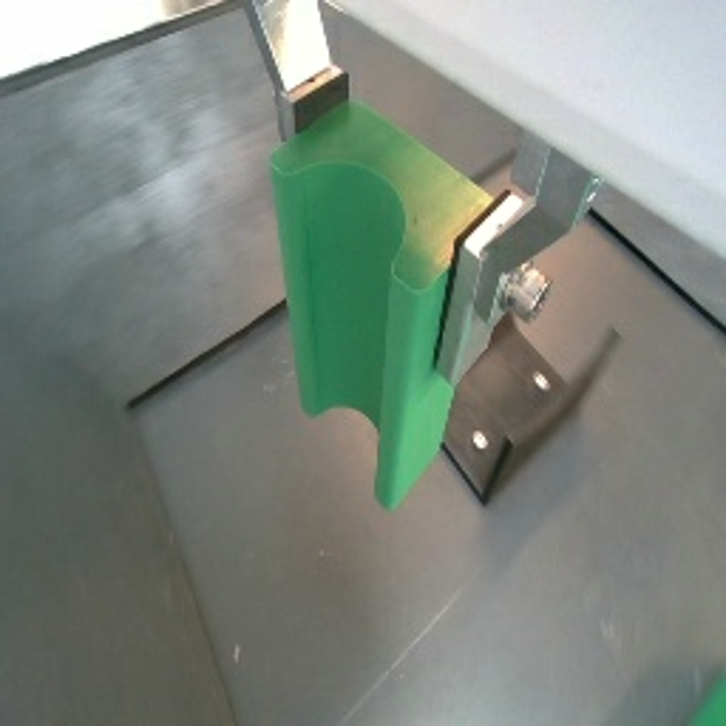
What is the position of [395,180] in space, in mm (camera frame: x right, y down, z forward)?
(12, -41, 129)

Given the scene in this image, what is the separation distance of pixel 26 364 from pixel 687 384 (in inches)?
21.75

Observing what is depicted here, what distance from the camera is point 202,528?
0.338 metres

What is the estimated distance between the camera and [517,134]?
547 millimetres

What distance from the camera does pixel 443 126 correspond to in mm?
499

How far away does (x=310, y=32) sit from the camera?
0.135 metres

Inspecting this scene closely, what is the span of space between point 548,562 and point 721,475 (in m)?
0.166

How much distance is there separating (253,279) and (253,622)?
0.737ft

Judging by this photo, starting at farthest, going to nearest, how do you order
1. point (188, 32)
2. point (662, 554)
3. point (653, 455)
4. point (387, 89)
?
point (387, 89) → point (188, 32) → point (653, 455) → point (662, 554)

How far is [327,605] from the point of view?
31.3cm

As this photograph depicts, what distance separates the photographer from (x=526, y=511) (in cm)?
34.5

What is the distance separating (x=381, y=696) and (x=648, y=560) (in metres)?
0.212

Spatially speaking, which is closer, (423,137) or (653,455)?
(653,455)

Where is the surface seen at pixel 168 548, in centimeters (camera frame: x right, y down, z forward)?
(-13.3, 9.8, 31.6)

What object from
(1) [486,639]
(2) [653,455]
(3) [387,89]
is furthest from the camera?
(3) [387,89]

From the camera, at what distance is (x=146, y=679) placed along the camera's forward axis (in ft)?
0.827

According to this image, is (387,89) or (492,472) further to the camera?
(387,89)

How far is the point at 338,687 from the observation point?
11.41 inches

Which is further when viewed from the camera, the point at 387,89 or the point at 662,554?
the point at 387,89

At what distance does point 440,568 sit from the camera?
325 millimetres

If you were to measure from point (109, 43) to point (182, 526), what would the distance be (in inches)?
16.76

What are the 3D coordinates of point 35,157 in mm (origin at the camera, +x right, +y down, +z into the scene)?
(-250, -122, 344)

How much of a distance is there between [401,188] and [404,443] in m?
0.065
